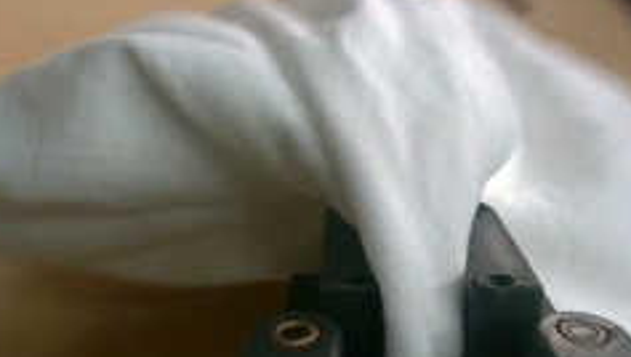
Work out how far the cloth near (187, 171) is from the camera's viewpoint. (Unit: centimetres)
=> I'd say 10.2 centimetres.
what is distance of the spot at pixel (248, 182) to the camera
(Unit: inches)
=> Its depth is about 4.1 inches.
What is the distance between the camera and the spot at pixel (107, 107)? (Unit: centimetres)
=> I'd say 10.0 centimetres.
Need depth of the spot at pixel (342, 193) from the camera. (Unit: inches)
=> Roughly 3.6 inches.
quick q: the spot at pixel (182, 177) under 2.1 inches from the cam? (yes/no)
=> no
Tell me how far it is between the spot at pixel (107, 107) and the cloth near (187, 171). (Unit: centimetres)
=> Straight line: 1.7 centimetres.
